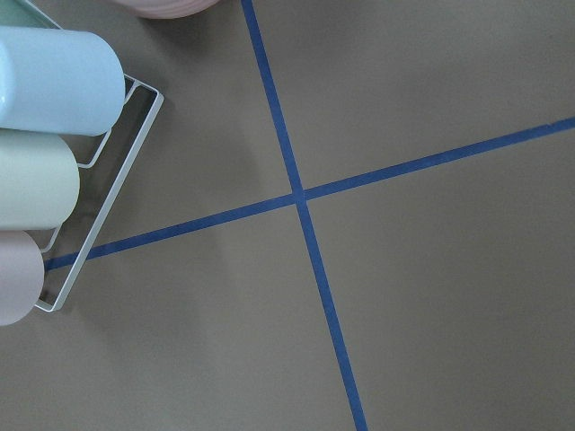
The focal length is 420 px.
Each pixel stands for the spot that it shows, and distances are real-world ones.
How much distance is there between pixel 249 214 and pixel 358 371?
0.174 meters

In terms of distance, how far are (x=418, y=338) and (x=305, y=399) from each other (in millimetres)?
115

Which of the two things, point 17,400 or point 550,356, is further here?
point 17,400

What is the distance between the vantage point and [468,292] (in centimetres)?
37.3

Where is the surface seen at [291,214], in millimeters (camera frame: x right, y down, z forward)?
(3, -4, 385)

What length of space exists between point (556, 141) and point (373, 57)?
0.181 m

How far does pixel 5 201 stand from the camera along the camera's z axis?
0.877ft

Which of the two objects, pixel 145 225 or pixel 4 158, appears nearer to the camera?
pixel 4 158

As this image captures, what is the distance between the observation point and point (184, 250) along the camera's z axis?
0.390 metres

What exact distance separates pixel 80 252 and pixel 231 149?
0.168 m

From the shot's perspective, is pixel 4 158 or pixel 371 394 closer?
pixel 4 158

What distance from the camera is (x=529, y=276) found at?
371 mm

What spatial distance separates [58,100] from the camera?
0.270 metres

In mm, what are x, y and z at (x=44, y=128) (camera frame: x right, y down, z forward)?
(-163, -60, 280)

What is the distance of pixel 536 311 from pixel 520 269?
0.039 meters

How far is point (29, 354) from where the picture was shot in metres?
0.395

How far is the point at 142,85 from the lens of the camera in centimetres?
38.9

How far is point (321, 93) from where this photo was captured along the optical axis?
38.7 centimetres

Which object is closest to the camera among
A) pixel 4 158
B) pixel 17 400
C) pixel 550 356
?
pixel 4 158

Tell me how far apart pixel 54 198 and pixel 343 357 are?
10.59 inches

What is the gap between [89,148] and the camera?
0.395 m

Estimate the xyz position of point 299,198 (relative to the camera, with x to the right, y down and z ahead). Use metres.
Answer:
(0.011, -0.018, 0.385)

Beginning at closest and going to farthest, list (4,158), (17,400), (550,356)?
(4,158) → (550,356) → (17,400)
